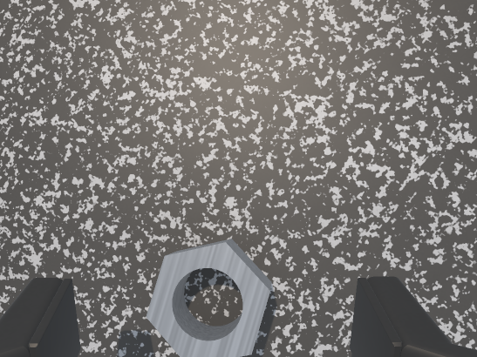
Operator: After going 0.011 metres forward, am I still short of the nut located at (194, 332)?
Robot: Yep
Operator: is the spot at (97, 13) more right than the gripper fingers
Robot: Nope
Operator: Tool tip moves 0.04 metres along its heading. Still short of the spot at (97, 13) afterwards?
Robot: Yep
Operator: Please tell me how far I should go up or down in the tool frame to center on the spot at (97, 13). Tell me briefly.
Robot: Go 0.063 metres up.
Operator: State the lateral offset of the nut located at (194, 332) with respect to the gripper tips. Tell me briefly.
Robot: My estimate is 0.006 metres to the left.
